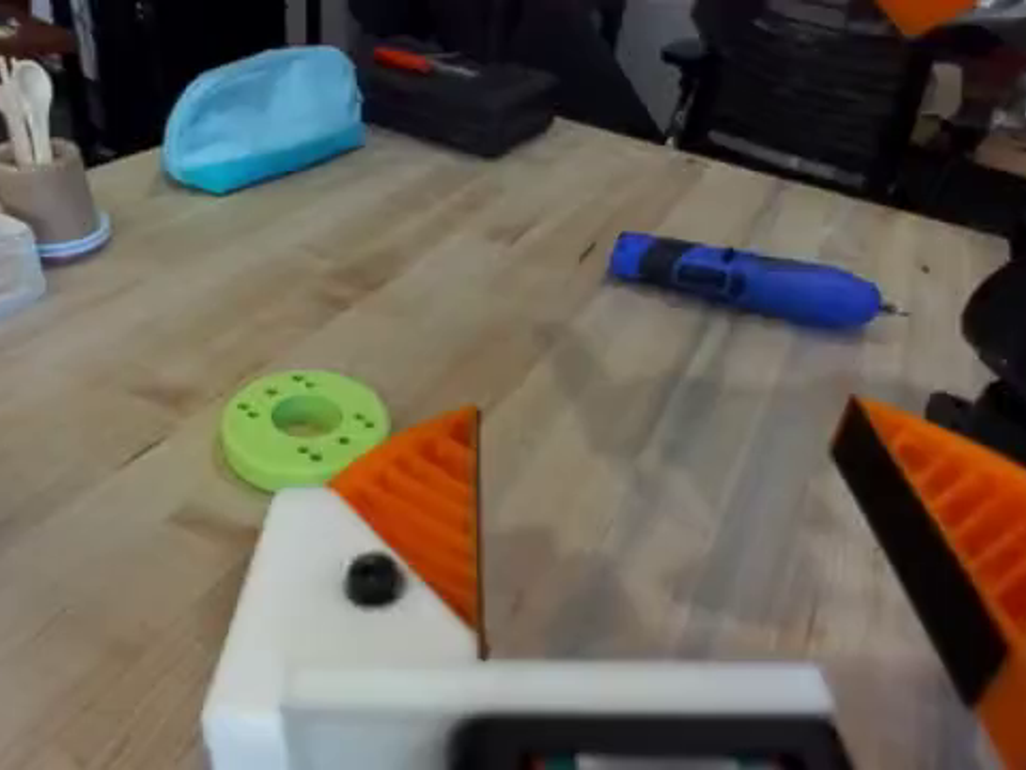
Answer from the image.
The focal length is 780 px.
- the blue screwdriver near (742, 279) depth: 59.3 centimetres
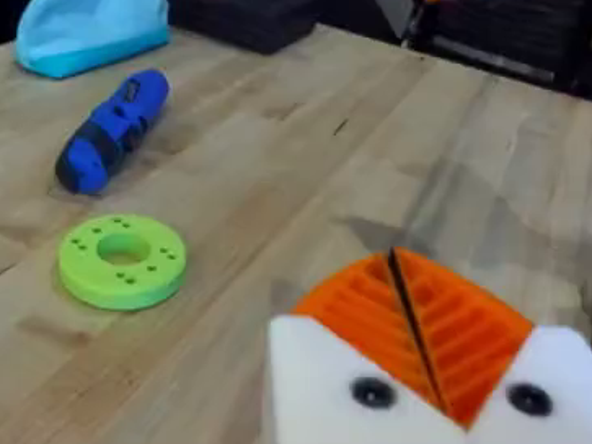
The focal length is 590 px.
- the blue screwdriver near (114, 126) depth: 52.5 centimetres
